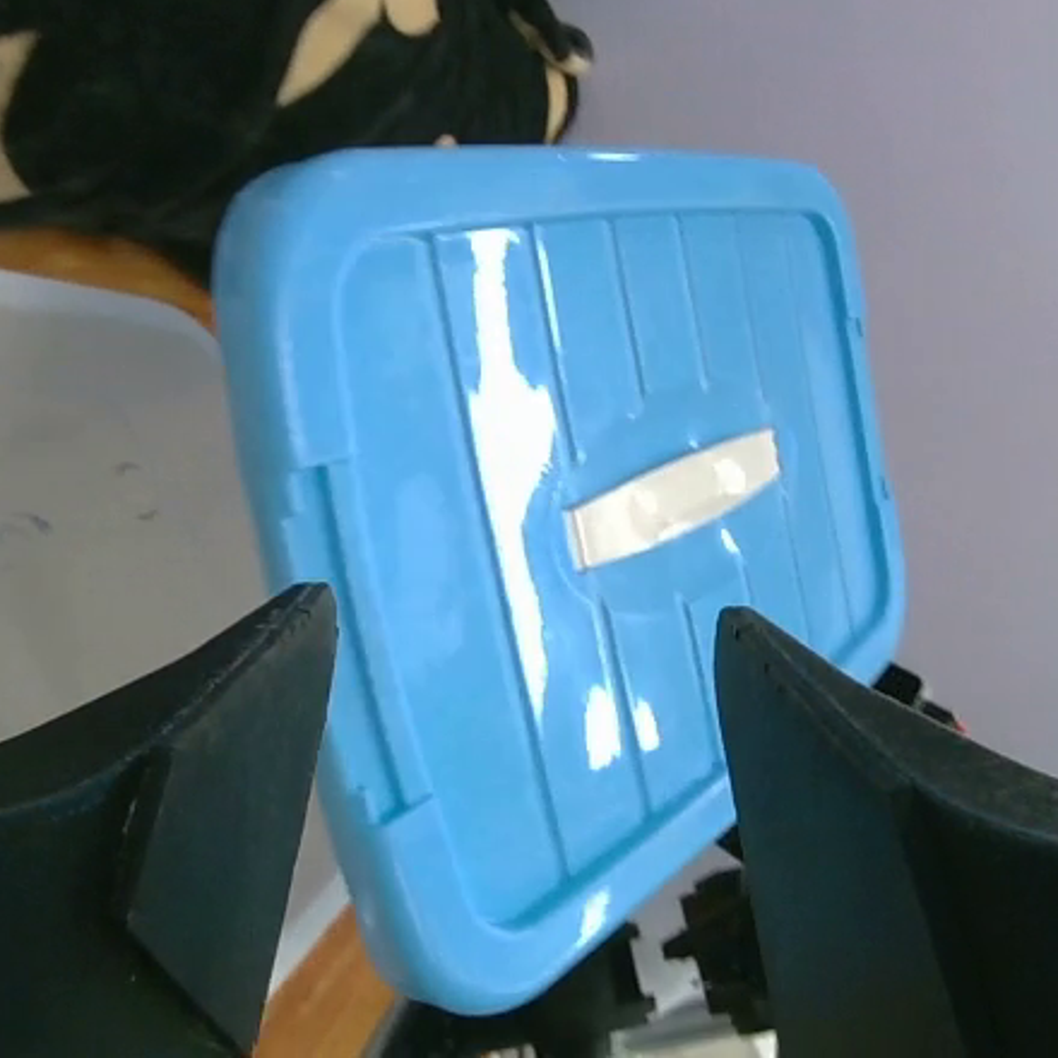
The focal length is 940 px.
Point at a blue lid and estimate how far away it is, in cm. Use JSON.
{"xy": [491, 347], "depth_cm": 26.1}
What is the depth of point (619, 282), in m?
0.305
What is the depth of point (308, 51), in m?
0.491
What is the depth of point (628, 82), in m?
0.860
